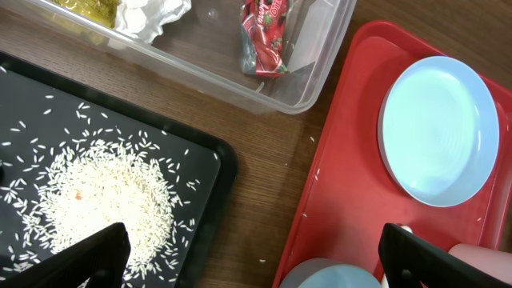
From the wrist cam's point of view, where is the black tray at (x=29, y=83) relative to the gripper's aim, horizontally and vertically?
left 19.4 centimetres, then up 2.3 centimetres
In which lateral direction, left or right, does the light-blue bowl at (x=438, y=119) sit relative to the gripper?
right
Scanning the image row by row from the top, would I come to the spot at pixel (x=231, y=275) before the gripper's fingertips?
no
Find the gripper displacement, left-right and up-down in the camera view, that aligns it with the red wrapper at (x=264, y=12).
right 0.8 centimetres, then up 7.7 centimetres
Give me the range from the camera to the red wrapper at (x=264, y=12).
24.8 centimetres
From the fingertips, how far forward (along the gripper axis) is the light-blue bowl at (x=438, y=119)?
24.7 centimetres
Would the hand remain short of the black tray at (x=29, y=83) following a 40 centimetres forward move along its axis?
no
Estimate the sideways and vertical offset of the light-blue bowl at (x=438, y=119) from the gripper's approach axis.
right 23.8 centimetres, then down 4.6 centimetres
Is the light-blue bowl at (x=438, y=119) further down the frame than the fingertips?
no
